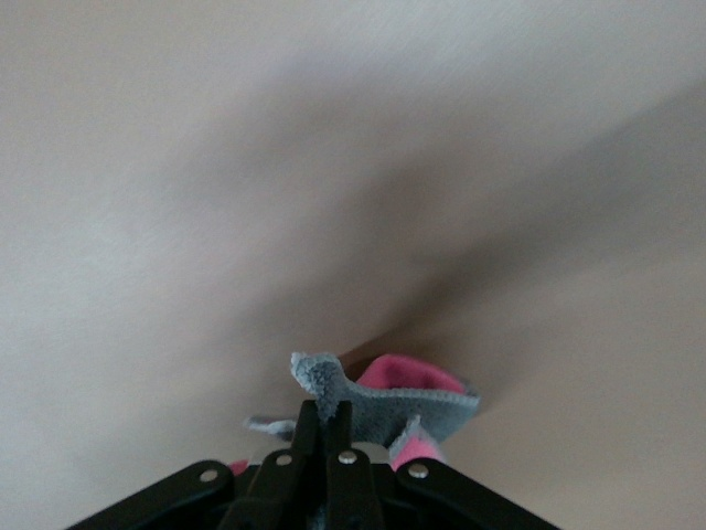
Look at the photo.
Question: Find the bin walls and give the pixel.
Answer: I'd need a view that shows the bin walls, and this one doesn't.

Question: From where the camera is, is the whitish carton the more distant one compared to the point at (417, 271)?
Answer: I can't spot any whitish carton.

